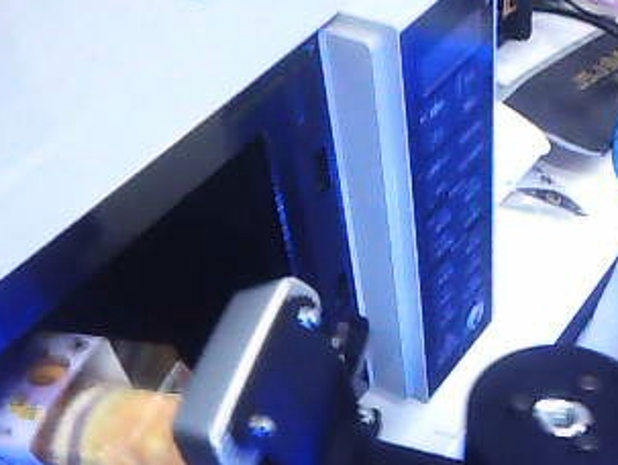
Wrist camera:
The image puts the button panel seen at [437, 164] at a depth of 444 mm.
The distance of the button panel seen at [437, 164] from point [243, 455] is about 201 mm.
The depth of point [568, 27] is 785 mm.
How much farther point [480, 251] is than point [243, 455] from the camera: 227 mm.
Along the optical axis, point [425, 308] lies beyond point [392, 86] by 94 mm.
From where the picture was taken, point [117, 443] is about 359 mm away.
Along the camera's viewing axis, point [96, 90] is 368 mm out.
